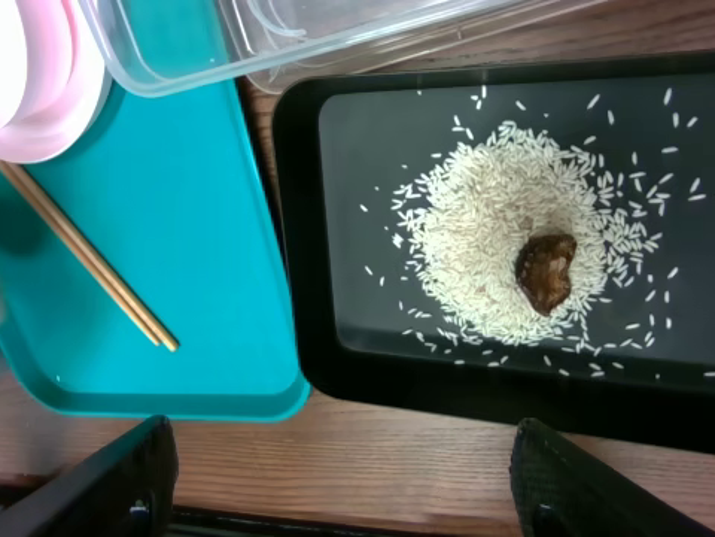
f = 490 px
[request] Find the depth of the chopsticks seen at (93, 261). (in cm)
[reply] 36.4cm
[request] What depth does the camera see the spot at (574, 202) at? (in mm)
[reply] 257mm
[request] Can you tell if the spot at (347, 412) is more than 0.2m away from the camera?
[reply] Yes
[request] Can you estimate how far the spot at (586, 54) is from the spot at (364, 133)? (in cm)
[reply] 11.7cm
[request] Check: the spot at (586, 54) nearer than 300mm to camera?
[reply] Yes
